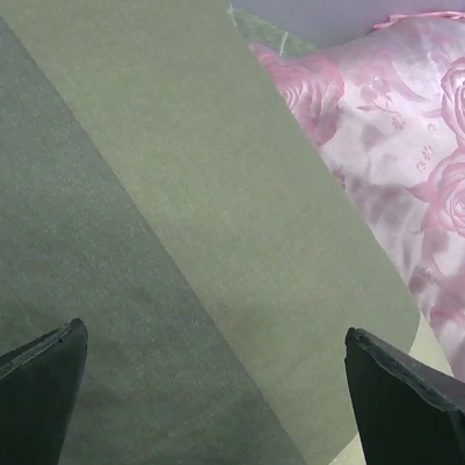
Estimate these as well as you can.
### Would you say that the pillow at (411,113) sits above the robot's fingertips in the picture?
Yes.

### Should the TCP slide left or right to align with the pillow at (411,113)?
Right!

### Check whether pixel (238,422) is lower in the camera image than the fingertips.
Yes.

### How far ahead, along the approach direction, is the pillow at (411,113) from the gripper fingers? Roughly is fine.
Approximately 0.37 metres.

